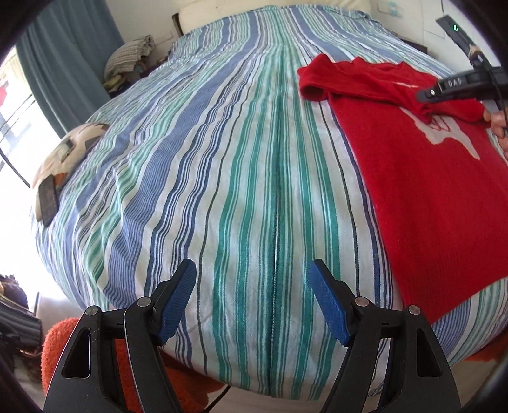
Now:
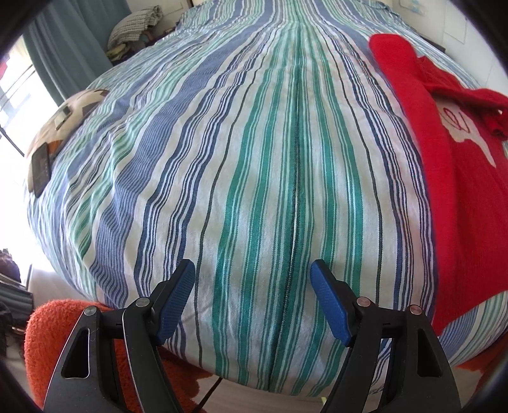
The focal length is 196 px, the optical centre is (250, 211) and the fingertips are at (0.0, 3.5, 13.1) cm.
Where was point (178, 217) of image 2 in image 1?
[180, 242]
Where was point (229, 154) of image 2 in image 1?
[220, 186]
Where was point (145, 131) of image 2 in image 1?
[147, 167]
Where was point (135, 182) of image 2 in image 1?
[141, 214]
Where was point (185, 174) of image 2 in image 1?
[184, 206]
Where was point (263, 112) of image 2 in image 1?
[248, 145]
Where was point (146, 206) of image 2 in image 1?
[152, 235]
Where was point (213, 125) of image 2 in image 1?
[206, 160]
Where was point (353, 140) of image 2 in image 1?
[328, 162]
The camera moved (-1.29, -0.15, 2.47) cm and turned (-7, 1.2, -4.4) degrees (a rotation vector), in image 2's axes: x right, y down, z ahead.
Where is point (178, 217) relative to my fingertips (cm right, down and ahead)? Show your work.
Match in image 1: (180, 242)
Lens distortion: small
With the camera's turn undone = (180, 242) rotated by (7, -1.2, 4.4) degrees = (175, 212)
Parallax in y = 212 - 217 = -5 px, too small to triangulate
Depth: about 14.1 cm
Right of the camera: about -5.4 cm
Down from the camera: about 0.5 cm
Offset = (right, down, depth) - fingertips = (-5.4, 0.5, 14.1) - (0.0, 3.5, 13.1) = (-5.4, -3.0, 1.0) cm
Between the fingers? no
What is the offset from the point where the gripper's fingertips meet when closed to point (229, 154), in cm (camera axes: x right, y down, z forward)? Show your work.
Match in image 1: (220, 186)
Lens distortion: small
With the camera's turn undone = (220, 186) rotated by (7, -1.2, 4.4) degrees = (218, 159)
Parallax in x = 218 - 229 = -11 px
Pixels from centre = 218 - 250 = -32 px
Depth = (focal length * move right - pixels from centre * move ahead) / parallax = (196 * (-1.29) - (-32) * 2.47) / (-11) = (-252.84 - (-79.04)) / (-11) = -173.8 / (-11) = 15.8 cm
Right of the camera = (x - centre x) * depth / focal length = (229 - 250) * 15.8 / 196 = -1.7 cm
Down from the camera = (y - centre y) * depth / focal length = (154 - 211) * 15.8 / 196 = -4.6 cm
Offset = (right, down, depth) - fingertips = (-1.7, -4.6, 15.8) - (0.0, 3.5, 13.1) = (-1.7, -8.1, 2.7) cm
Between the fingers? no
